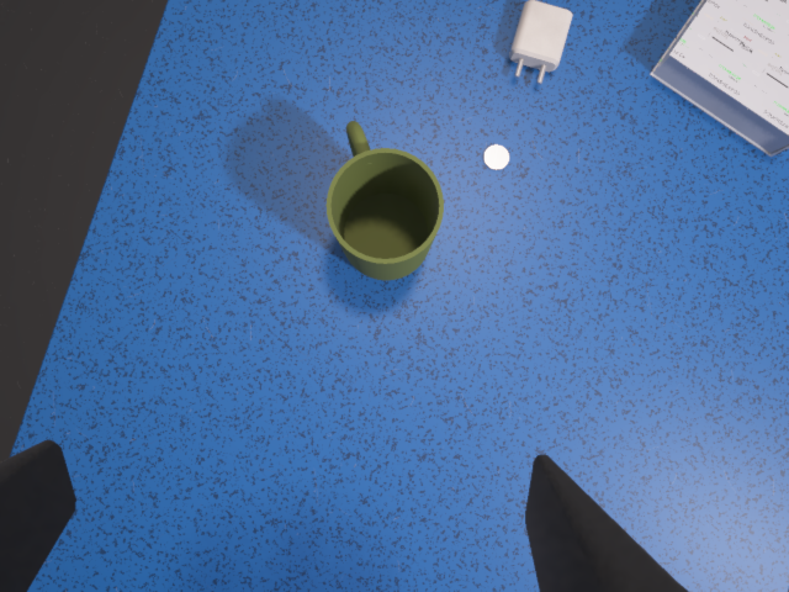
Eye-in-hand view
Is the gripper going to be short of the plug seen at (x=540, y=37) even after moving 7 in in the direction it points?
Yep

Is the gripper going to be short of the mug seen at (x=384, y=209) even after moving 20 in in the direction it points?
Nope

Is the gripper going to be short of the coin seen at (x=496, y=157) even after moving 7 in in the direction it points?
Yep

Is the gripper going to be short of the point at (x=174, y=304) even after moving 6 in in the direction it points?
Yep

